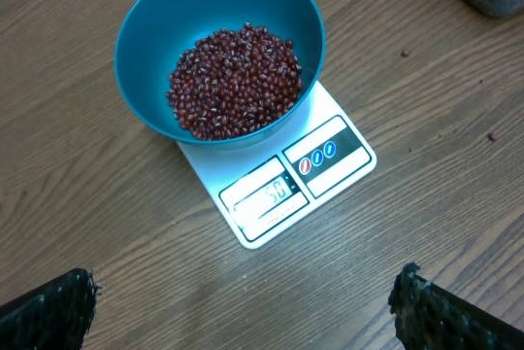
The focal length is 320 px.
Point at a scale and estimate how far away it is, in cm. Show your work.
Position in the image: (269, 180)
Edge pixels: (212, 199), (346, 113)
Apparent size = √((346 - 212)² + (199 - 113)²) = 159 px
Physical size ≈ 15.3 cm
Distance = focal length · physical size / apparent size = 320 · 15.3 / 159 = 30.8 cm
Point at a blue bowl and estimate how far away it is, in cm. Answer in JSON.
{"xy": [165, 24], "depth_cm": 29.3}
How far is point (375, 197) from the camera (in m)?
0.30
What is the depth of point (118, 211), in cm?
32.7
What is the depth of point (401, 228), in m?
0.29
